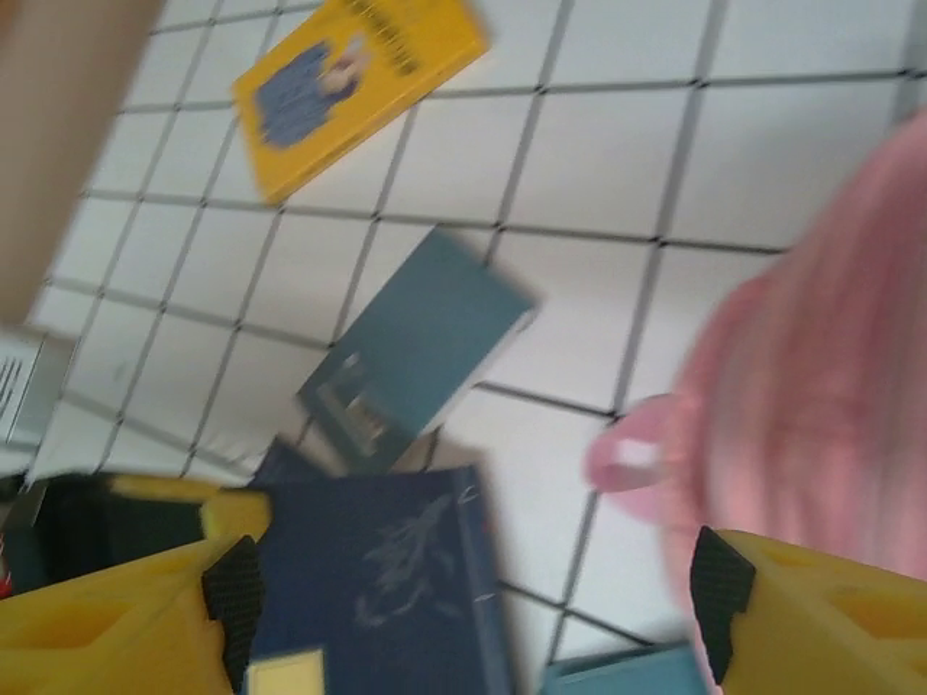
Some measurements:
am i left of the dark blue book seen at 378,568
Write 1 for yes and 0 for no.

0

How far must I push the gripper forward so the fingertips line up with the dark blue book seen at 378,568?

14.2 cm

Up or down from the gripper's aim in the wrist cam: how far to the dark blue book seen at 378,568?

15.4 cm down

